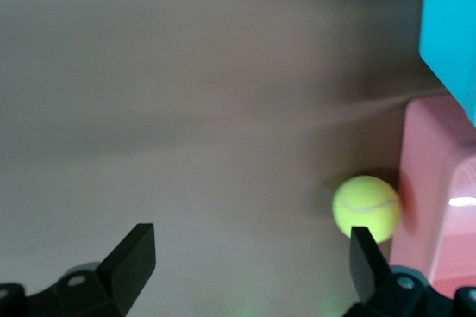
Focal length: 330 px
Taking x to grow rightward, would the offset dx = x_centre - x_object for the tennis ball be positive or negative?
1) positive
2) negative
2

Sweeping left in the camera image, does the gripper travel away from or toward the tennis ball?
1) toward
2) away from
2

